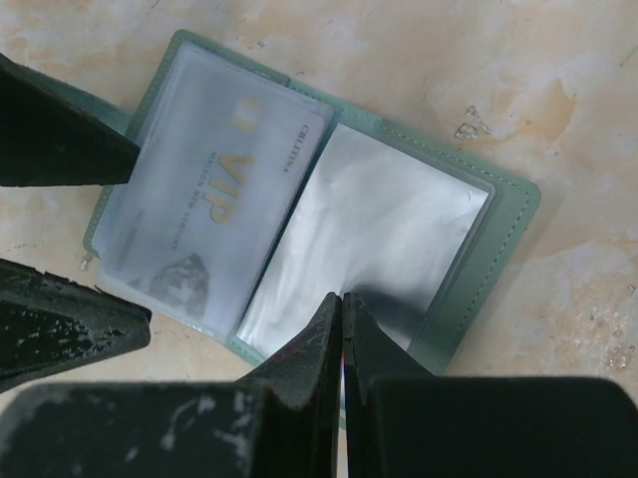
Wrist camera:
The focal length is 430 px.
Measured in 3D, the distance from the surface at 72,195 to the surface at 72,277 is 3.7 cm.
The distance between the lens and the surface at 72,277 is 20.5 cm.
Taking the surface at 38,322 as the reference, the surface at 360,286 is farther away by 5.5 cm.
By my estimate, the surface at 152,27 is 19.5 cm from the camera.
The vector from the surface at 360,286 to the surface at 402,303 has a length of 1.6 cm.
The Euclidean distance from the surface at 38,322 to the surface at 152,27 measures 14.8 cm.
